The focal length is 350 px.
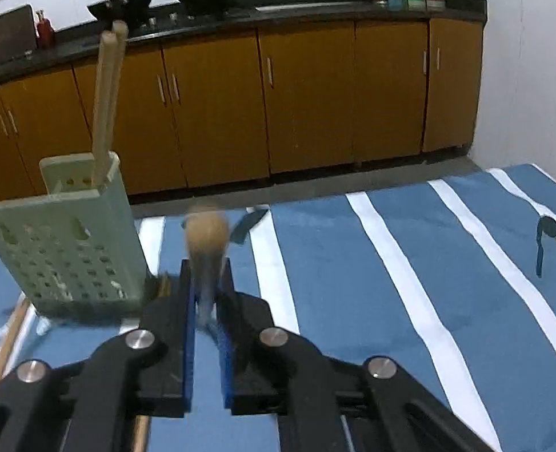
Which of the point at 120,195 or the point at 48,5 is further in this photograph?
the point at 48,5

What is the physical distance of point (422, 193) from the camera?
0.452 metres

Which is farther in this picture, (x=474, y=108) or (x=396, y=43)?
(x=474, y=108)

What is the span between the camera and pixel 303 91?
4.525 ft

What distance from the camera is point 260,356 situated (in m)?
0.079

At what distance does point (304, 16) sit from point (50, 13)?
138.1cm

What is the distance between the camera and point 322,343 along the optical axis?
283mm

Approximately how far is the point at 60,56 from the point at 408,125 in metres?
1.585

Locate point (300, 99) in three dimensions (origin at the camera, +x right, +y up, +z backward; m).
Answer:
(0.108, 0.517, -1.399)

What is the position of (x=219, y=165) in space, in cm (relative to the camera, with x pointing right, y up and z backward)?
(-25.5, 26.8, -151.6)

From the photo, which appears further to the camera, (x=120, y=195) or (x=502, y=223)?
(x=502, y=223)

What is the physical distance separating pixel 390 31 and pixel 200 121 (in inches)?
35.81

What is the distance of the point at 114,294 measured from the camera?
11.09 inches

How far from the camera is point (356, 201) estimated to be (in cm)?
44.6

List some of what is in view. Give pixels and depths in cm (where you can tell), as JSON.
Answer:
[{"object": "holder", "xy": [64, 246], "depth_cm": 23.8}, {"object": "chopstick", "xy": [7, 347], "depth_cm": 25.2}, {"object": "dark spoon", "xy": [542, 241]}]

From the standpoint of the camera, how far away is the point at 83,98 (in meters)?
1.195

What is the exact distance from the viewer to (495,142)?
4.979ft

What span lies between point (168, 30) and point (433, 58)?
1.175m
